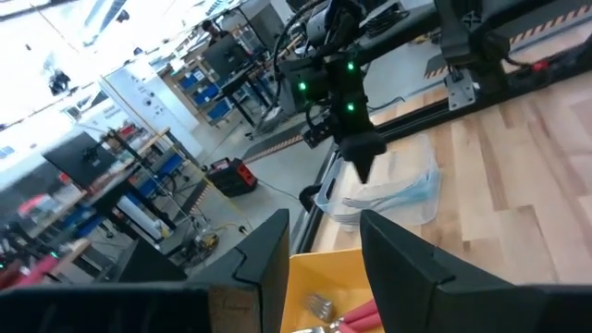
<question>I want to know the distance between the gripper fingertips and the red handle located at (x=366, y=309). (Unit: cm) No need to be exact. Number only.</question>
<answer>33</answer>
